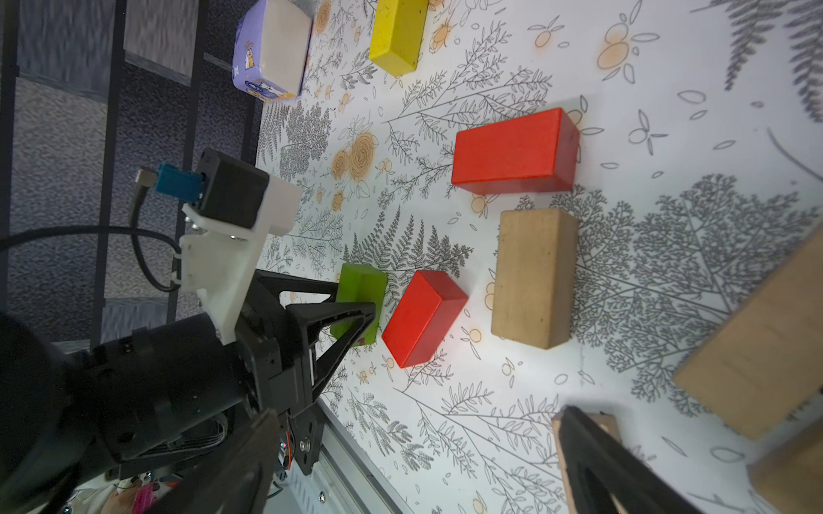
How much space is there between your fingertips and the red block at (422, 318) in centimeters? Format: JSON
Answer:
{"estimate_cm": 8.7}
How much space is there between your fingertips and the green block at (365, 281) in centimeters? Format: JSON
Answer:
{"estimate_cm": 14.9}
